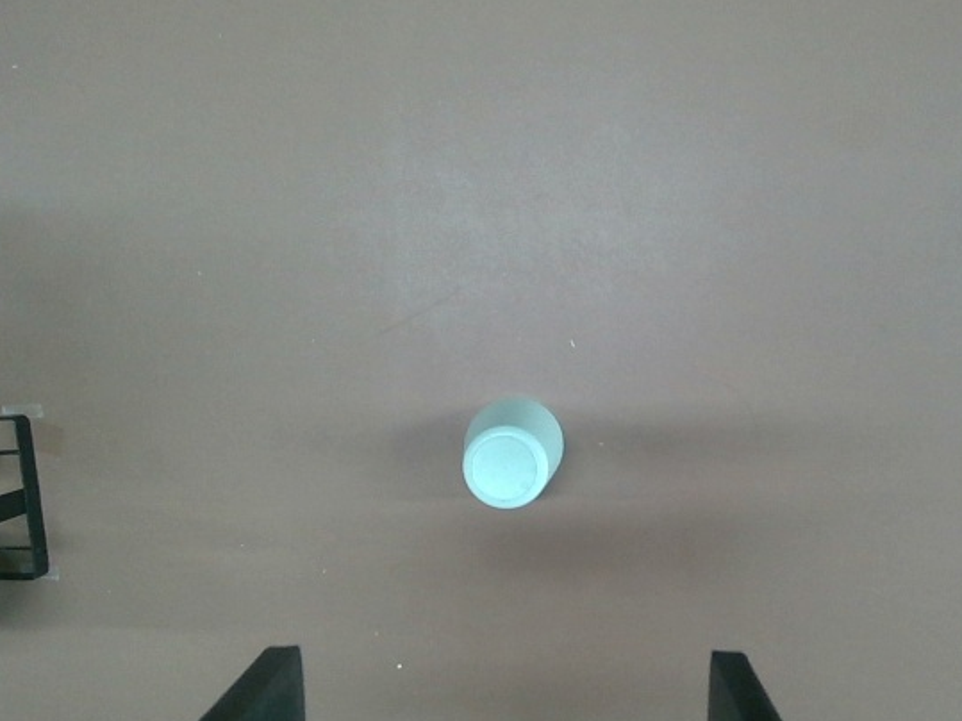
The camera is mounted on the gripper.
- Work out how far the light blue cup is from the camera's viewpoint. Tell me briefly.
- Estimated at 0.450 m.
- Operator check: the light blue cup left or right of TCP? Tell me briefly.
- Left for the light blue cup.
